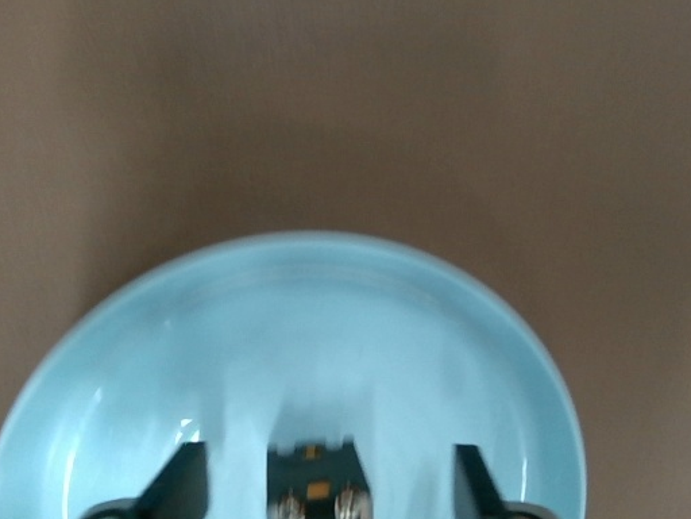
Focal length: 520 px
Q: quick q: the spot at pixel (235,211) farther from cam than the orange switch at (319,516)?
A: Yes.
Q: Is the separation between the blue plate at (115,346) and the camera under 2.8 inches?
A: No.
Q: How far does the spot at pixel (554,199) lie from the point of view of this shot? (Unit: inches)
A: 7.1 inches.
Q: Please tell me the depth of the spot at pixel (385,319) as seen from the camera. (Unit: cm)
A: 16.9 centimeters.
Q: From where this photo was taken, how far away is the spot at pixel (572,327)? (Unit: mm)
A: 187 millimeters.
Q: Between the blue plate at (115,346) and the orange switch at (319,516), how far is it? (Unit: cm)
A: 7.7 centimeters.
